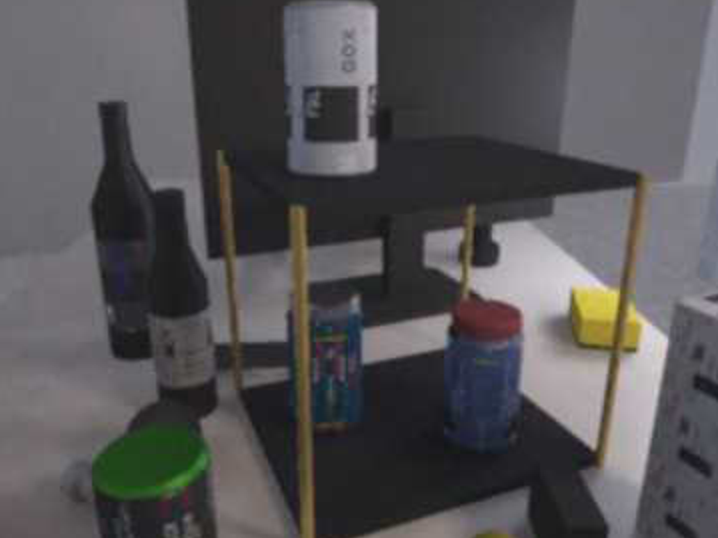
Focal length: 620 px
Question: I need to know which is nearer the camera, the jar seen at (483, 375) or the point at (565, 537).
Answer: point at (565, 537)

Question: I want to know how far the bottle seen at (123, 237) is from the camera. Use cm. Just the number.
Answer: 70.0

Question: In three-dimensional space, how far apart are the jar seen at (483, 375) and the bottle seen at (123, 237)? Use cm. Just the number.
Answer: 42.6

Question: The point at (129, 287) and the point at (349, 389): which one is nearer to the camera?
Answer: point at (349, 389)

Question: Depth of the point at (521, 449) from the viewer? Use cm. Just the number.
Answer: 57.5

Question: how far the point at (247, 331) from the point at (349, 389)
Use cm. Just the number.
Answer: 29.0

Question: For this image, determine the depth of the point at (363, 179). Use cm. Just the number.
Answer: 46.1

Question: Give me the direct distance from the point at (523, 519) to the point at (363, 179). Use cm. Just the number.
Answer: 30.0

